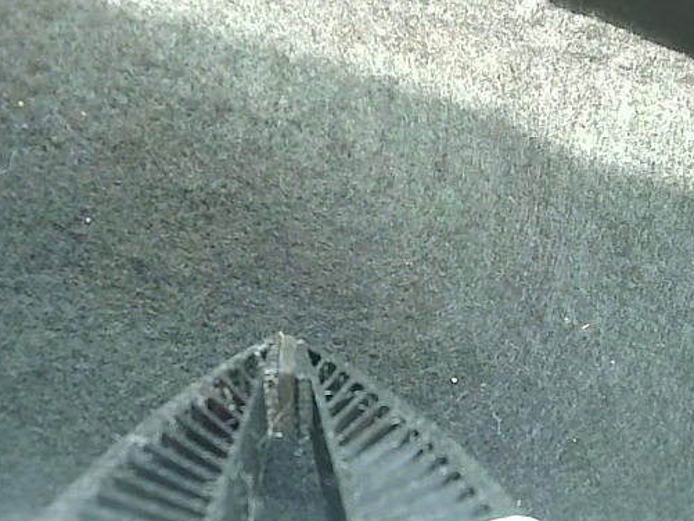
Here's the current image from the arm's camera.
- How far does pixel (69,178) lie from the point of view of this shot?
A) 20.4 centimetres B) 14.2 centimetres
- B
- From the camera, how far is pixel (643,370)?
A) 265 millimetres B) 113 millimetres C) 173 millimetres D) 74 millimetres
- C
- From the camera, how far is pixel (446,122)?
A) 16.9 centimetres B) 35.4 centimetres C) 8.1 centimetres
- A
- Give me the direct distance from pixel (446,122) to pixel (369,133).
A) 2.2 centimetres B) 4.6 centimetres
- A
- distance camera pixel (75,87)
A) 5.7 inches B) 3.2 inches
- A
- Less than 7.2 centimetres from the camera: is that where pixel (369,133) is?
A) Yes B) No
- B
